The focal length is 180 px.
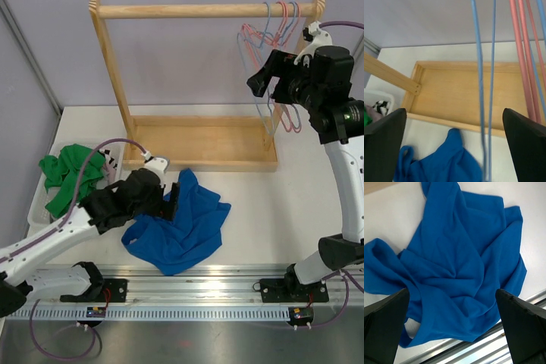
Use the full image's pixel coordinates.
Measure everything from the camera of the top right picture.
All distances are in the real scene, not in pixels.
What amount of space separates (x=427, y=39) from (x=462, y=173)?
0.559 meters

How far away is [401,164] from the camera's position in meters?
0.614

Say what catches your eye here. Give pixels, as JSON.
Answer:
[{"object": "blue hanger", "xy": [480, 86]}]

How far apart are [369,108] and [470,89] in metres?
0.394

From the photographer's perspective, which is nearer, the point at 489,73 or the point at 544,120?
the point at 544,120

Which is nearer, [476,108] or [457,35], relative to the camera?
[476,108]

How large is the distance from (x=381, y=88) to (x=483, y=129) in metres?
0.551

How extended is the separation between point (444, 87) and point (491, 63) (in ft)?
0.703

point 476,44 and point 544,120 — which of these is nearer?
point 544,120

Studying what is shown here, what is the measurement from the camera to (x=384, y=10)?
648mm

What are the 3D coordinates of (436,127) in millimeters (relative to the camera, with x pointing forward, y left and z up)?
(655, 69, -136)

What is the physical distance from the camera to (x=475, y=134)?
0.589 meters

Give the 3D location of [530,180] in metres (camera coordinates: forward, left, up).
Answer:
(0.096, -0.041, -0.049)

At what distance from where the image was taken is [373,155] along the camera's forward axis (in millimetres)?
91

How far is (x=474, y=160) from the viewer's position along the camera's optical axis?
1.820 feet

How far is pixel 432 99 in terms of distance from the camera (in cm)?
70.4

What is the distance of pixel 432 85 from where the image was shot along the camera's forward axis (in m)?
0.728

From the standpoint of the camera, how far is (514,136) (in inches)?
4.75
